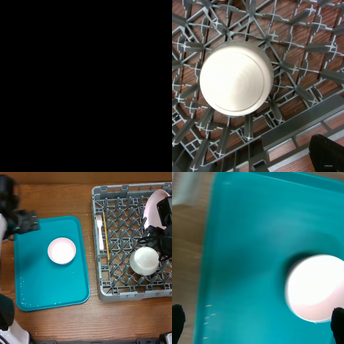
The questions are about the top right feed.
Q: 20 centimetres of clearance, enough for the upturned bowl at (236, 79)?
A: yes
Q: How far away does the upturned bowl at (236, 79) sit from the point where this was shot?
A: 20.2 centimetres
